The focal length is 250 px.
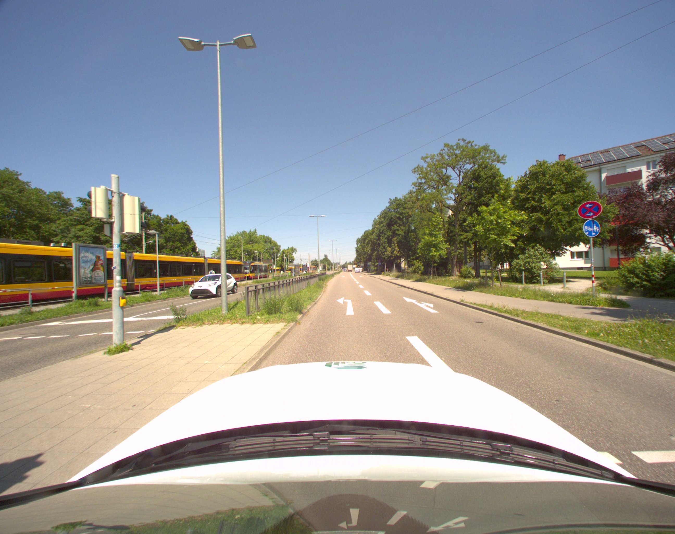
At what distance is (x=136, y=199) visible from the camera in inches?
204

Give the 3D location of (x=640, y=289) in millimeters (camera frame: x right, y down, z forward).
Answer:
(12005, 958, 10171)

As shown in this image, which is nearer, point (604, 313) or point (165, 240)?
point (604, 313)

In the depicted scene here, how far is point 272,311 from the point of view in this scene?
7.80 m

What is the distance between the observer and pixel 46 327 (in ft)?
27.9

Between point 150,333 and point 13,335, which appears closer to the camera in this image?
point 150,333

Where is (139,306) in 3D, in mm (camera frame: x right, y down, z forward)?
(-10745, 2132, 13410)

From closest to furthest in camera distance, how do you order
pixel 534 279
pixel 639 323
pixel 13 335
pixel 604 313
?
pixel 639 323 → pixel 604 313 → pixel 13 335 → pixel 534 279

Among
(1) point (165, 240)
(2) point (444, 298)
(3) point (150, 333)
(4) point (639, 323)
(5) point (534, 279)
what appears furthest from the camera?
(1) point (165, 240)

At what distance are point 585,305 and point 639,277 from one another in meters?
4.43

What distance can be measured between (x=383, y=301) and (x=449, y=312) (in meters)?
3.48

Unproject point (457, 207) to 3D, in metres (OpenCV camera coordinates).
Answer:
(12.39, -6.13, 27.25)

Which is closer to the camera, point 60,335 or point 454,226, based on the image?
point 60,335

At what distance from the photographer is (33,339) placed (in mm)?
6733

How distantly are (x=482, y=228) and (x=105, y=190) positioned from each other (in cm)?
1431

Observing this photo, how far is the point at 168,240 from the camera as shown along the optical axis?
59.0 m

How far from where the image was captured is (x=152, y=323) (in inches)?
321

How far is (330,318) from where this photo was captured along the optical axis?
777 centimetres

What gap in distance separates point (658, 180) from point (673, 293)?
17826mm

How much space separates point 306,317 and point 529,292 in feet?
33.1

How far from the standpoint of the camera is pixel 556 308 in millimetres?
7991

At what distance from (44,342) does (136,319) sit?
2.76m

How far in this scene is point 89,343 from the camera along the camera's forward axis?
5.95m
